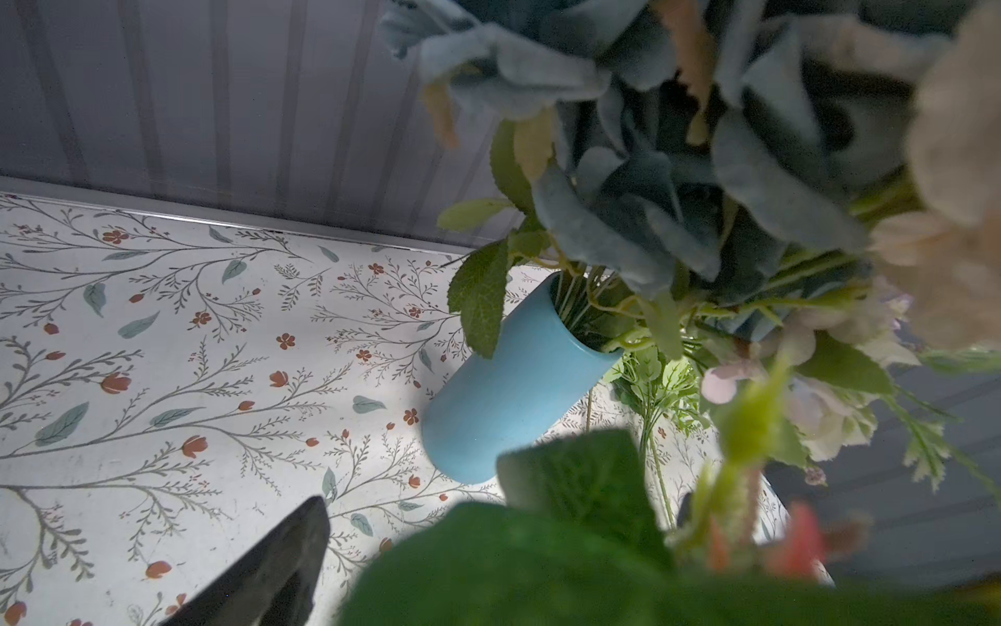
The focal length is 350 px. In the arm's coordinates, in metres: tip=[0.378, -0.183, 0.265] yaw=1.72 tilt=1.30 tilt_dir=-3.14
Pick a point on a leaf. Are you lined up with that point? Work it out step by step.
Leaf: pixel (141, 324)
Where the gripper would land, going straight down: (498, 516)
Offset right in the image ≈ -0.218 m
Offset up in the image ≈ 0.178 m
Image right, in the arm's axes = (cos(yaw), sin(yaw)) = (cos(1.72), sin(1.72)) = (-0.149, 0.989)
Image up, in the arm's axes = (-sin(yaw), cos(yaw)) = (-0.989, -0.149)
Move = offset right × image right + offset up × image up = -0.218 × (-0.149, 0.989) + 0.178 × (-0.989, -0.149) = (-0.144, -0.242) m
Target = tip + move = (0.378, -0.183) + (-0.144, -0.242) = (0.234, -0.425) m
Length of the move = √((-0.144)² + (-0.242)²) = 0.282 m
Lined up (within 0.02 m)? 0.282 ≥ 0.02, so no
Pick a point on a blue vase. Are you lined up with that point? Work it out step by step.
Blue vase: pixel (505, 396)
Where the gripper would land, going straight down: (498, 516)
Offset right in the image ≈ 0.061 m
Offset up in the image ≈ 0.114 m
Image right, in the arm's axes = (cos(yaw), sin(yaw)) = (cos(1.72), sin(1.72)) = (-0.149, 0.989)
Image up, in the arm's axes = (-sin(yaw), cos(yaw)) = (-0.989, -0.149)
Move = offset right × image right + offset up × image up = 0.061 × (-0.149, 0.989) + 0.114 × (-0.989, -0.149) = (-0.122, 0.043) m
Target = tip + move = (0.378, -0.183) + (-0.122, 0.043) = (0.256, -0.140) m
Length of the move = √((-0.122)² + 0.043²) = 0.129 m
Lined up (within 0.02 m)? 0.129 ≥ 0.02, so no
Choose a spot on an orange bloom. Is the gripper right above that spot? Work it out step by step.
Orange bloom: pixel (116, 383)
Where the gripper would land, going straight down: (498, 516)
Offset right in the image ≈ -0.203 m
Offset up in the image ≈ 0.128 m
Image right, in the arm's axes = (cos(yaw), sin(yaw)) = (cos(1.72), sin(1.72)) = (-0.149, 0.989)
Image up, in the arm's axes = (-sin(yaw), cos(yaw)) = (-0.989, -0.149)
Move = offset right × image right + offset up × image up = -0.203 × (-0.149, 0.989) + 0.128 × (-0.989, -0.149) = (-0.096, -0.220) m
Target = tip + move = (0.378, -0.183) + (-0.096, -0.220) = (0.282, -0.403) m
Length of the move = √((-0.096)² + (-0.220)²) = 0.240 m
Lined up (within 0.02 m)? 0.240 ≥ 0.02, so no
